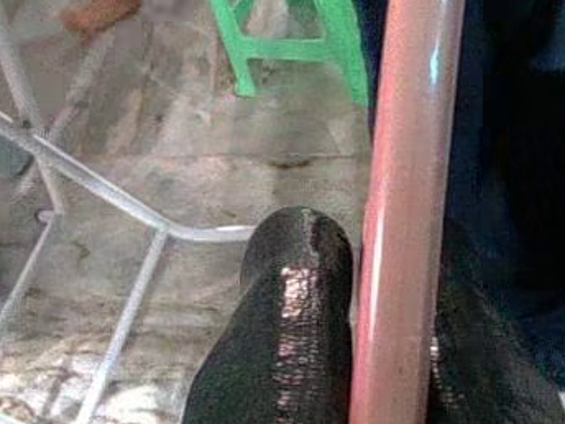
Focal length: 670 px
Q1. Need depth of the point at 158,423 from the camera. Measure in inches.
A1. 36.4 inches

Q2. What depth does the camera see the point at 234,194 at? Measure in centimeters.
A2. 113.7 centimeters

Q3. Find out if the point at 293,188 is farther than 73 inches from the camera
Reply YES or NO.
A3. NO

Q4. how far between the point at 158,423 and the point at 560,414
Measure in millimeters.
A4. 925 millimeters

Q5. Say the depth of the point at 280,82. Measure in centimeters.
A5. 126.6 centimeters

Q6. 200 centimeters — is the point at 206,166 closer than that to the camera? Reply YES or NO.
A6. YES

